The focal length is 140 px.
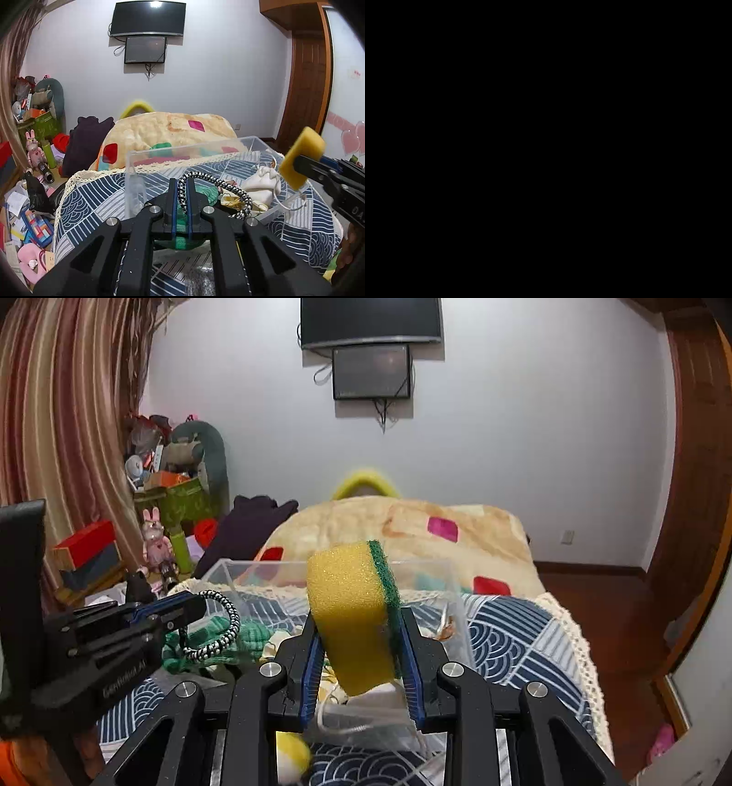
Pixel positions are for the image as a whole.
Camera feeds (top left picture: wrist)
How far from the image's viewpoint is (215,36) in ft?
3.820

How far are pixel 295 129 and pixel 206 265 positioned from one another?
89.32 inches

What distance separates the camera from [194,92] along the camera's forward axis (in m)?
1.461

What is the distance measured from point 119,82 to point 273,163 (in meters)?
1.460

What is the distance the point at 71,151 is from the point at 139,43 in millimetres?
1134

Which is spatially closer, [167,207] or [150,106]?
[167,207]

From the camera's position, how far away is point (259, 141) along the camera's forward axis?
0.257 meters

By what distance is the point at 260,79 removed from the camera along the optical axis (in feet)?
5.027

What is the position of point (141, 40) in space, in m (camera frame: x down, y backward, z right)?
(-1.008, -1.000, -0.391)

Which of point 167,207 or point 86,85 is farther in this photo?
point 86,85

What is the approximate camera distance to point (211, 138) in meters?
0.677

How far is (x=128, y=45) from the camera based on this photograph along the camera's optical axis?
98.8 centimetres

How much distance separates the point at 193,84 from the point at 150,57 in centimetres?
54.5

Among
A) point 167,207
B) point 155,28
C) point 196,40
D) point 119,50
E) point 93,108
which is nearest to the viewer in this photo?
point 167,207

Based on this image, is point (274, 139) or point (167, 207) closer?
point (167, 207)

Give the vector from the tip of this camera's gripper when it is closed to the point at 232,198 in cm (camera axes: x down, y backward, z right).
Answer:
(2.6, -2.1, 5.9)

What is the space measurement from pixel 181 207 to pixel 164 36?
147.7 centimetres

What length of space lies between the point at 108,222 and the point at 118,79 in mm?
1481

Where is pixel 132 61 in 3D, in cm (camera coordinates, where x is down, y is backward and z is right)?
(-81.6, -108.7, -46.9)

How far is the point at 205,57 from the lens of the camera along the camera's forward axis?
128.2cm

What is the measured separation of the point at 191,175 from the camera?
13.3 cm

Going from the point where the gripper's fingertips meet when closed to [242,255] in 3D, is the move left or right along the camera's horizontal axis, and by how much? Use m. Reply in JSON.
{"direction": "right", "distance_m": 0.033}

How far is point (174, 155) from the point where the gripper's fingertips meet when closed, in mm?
109

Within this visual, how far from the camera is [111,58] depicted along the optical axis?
3.482ft

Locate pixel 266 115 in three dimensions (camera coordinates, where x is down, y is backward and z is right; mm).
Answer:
(-491, -1855, 1291)

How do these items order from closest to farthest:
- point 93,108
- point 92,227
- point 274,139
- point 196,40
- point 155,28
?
point 92,227 → point 155,28 → point 196,40 → point 93,108 → point 274,139

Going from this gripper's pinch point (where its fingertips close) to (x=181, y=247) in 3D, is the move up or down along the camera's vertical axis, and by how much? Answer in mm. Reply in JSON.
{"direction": "down", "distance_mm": 45}
